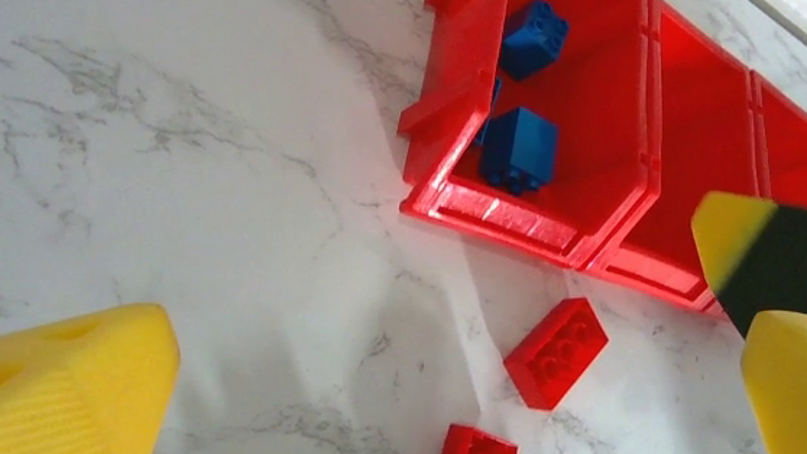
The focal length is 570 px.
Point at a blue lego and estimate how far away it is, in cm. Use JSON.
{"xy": [521, 140], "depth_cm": 32.6}
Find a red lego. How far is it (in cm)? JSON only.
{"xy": [563, 344], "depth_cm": 32.7}
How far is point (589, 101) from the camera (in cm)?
36.0
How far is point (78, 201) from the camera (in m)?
0.223
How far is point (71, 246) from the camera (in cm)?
21.8
